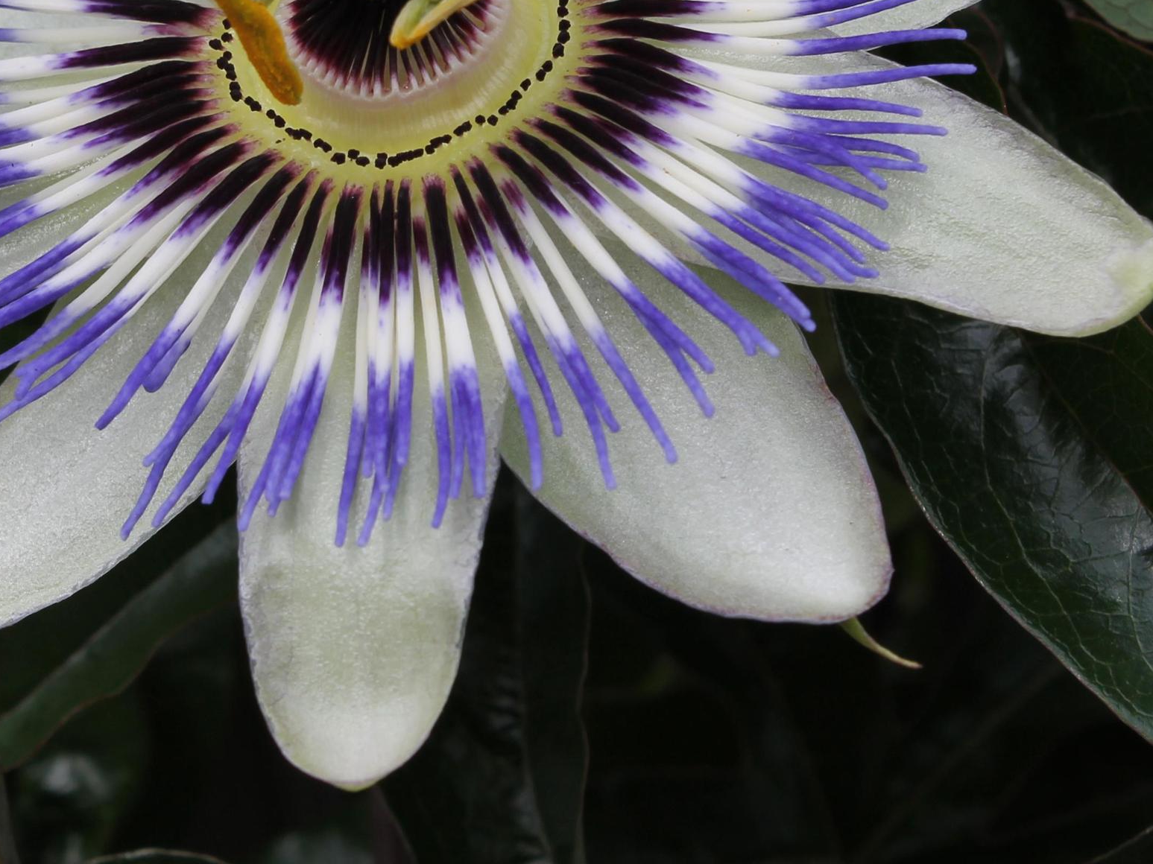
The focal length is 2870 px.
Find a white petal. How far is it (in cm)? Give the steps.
Pixel: (358, 600)
Opposite edges: (335, 783), (349, 335)
Span in the image = √((349 − 335)² + (783 − 335)²) = 448 px
Physical span ≈ 2.4 cm
Depth = focal length × physical span ÷ span in the image = 2870 × 2.4 ÷ 448 = 15.4 cm
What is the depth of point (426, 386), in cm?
16.2
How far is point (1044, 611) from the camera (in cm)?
16.1
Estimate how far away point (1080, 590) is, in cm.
16.2
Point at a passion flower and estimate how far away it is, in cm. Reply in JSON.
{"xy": [420, 115], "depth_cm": 17.6}
